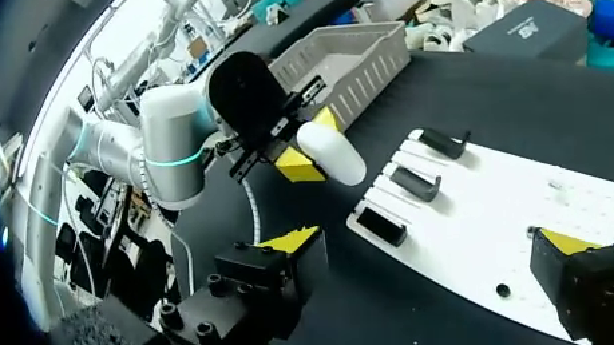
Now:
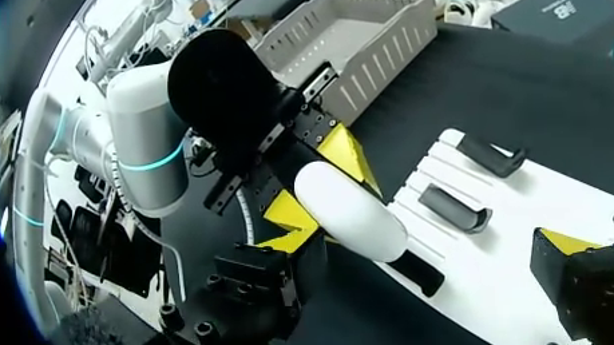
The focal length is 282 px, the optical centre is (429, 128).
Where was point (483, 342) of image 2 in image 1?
[445, 291]
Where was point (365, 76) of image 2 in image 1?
[351, 96]
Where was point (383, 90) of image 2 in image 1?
[366, 107]
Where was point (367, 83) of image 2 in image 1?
[352, 102]
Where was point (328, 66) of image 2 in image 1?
[319, 78]
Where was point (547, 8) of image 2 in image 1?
[512, 30]
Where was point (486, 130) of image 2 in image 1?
[445, 128]
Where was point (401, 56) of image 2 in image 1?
[380, 79]
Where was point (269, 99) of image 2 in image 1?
[278, 100]
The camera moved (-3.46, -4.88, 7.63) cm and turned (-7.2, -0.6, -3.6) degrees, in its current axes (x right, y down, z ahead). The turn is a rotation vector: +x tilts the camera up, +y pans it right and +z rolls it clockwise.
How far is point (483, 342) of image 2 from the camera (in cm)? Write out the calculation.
Match in image 1: (445, 291)
Lens distortion: too large to triangulate
Estimated depth: about 17.6 cm
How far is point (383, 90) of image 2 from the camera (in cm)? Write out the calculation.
Match in image 1: (366, 107)
Lens distortion: small
Corrected for the turn = (366, 107) rotated by (7.2, 0.6, 3.6) degrees = (371, 67)
Disparity in y = 67 - 90 = -23 px
Pixels from centre = 67 - 128 = -61 px
Depth = (focal length * move down - pixels from centre * move ahead) / disparity = (282 * (-4.88) - (-61) * 7.63) / (-23) = (-1376.16 - (-465.43)) / (-23) = -910.73 / (-23) = 39.6 cm
